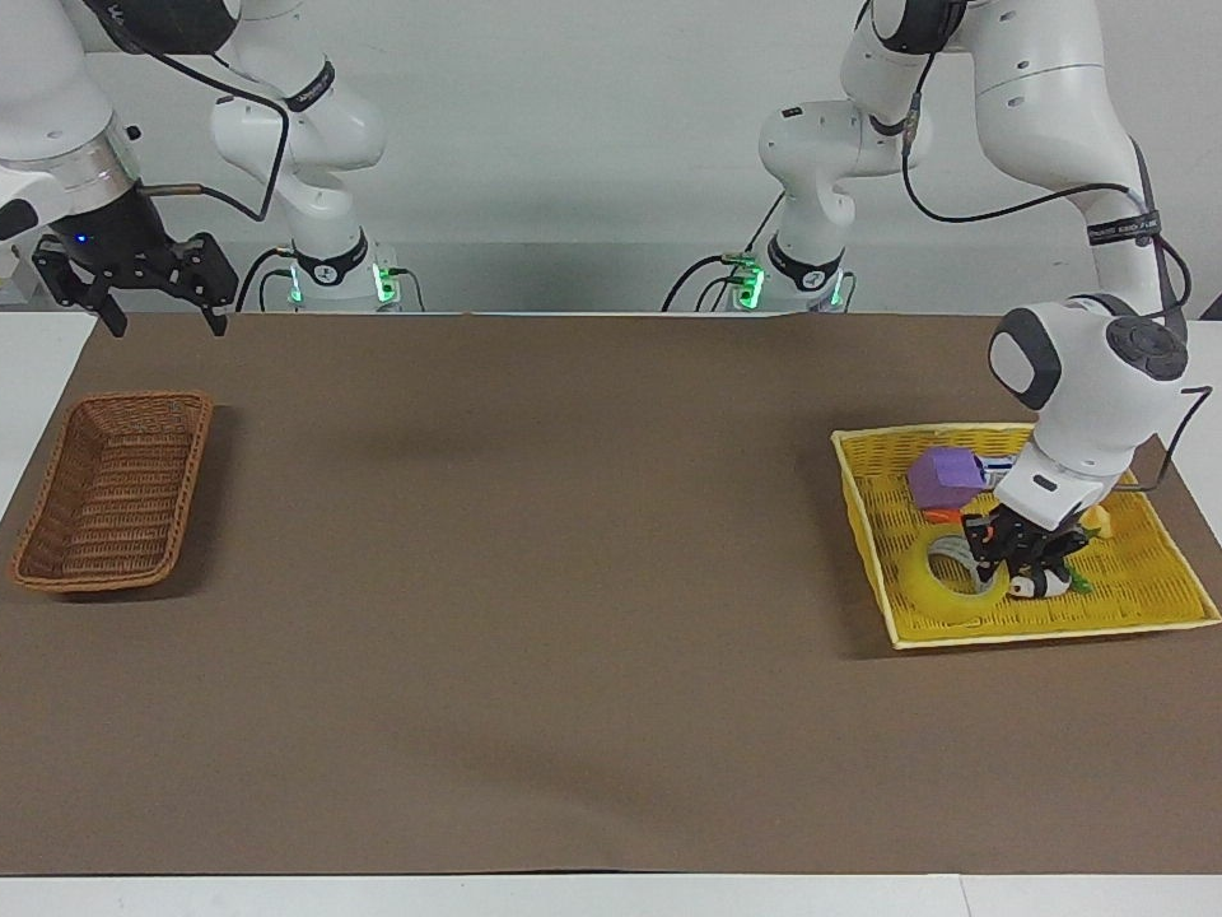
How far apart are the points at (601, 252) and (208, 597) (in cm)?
132.2
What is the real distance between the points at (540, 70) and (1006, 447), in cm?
111.5
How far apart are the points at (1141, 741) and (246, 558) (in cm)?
106.0
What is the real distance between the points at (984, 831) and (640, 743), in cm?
36.0
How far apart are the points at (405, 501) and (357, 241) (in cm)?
50.5
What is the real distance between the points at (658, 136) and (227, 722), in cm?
141.6
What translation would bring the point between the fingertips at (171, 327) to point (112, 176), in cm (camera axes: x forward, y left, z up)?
-16.5, -3.9, 7.9
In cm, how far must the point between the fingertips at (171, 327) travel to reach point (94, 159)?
20.5
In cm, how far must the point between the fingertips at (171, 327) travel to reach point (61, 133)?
23.0
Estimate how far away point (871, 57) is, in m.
0.983
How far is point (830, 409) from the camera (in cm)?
113.5
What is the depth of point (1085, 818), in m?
0.818
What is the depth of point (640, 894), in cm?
77.0
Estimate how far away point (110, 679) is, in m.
0.889
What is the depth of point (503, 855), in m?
0.788
